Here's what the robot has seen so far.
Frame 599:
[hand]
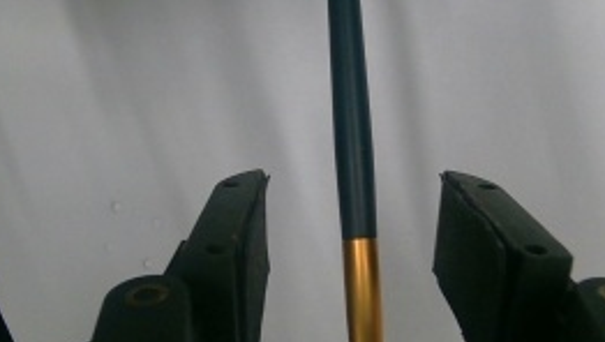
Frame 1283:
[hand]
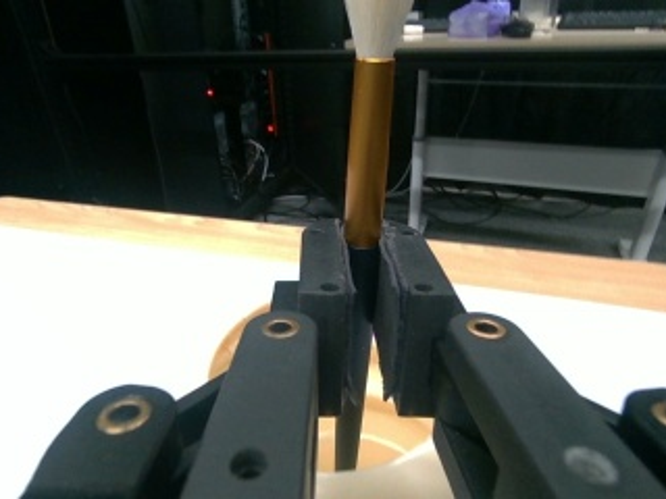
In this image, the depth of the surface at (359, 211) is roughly 3.9 inches.
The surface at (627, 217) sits 71.6 inches from the camera.
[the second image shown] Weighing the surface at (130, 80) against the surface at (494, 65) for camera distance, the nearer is the surface at (494, 65).
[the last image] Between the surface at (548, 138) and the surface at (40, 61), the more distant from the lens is the surface at (548, 138).
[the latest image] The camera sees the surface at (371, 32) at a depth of 3.4 inches.
